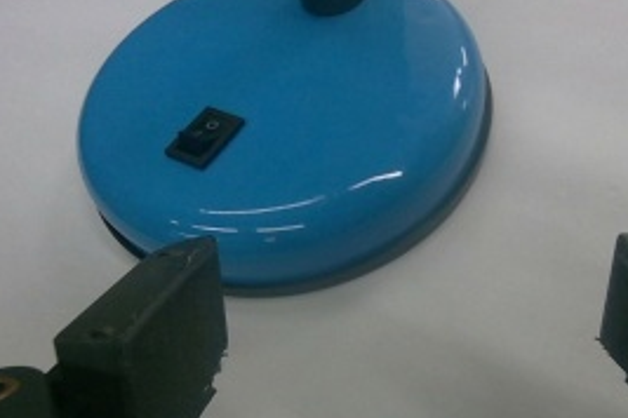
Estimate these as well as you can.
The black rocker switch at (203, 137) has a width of 2 centimeters.
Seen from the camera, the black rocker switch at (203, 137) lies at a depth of 15 centimeters.
